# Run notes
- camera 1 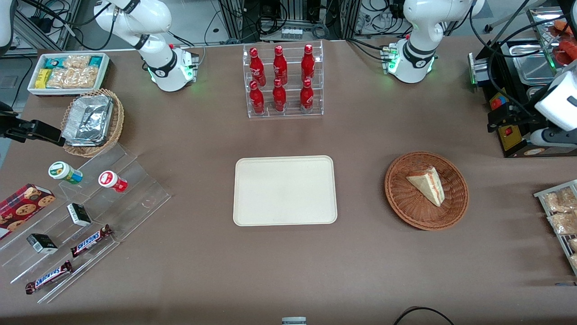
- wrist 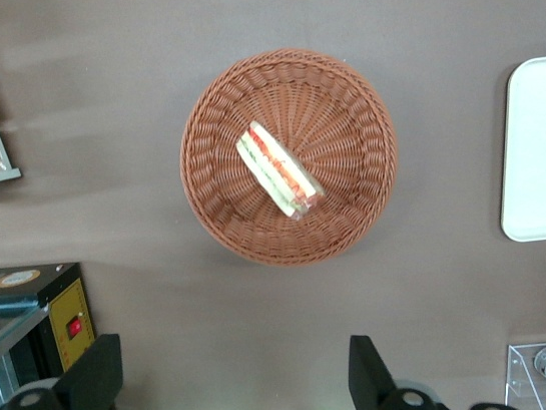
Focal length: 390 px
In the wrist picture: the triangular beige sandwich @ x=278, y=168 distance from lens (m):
0.489
